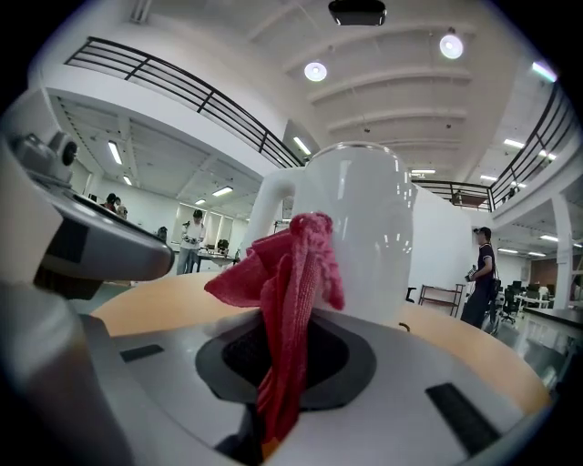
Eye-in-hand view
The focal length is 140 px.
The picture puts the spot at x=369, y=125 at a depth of 3.7 m.
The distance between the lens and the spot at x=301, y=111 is 3.6 m.
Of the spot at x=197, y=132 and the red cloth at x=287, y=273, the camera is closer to the red cloth at x=287, y=273.
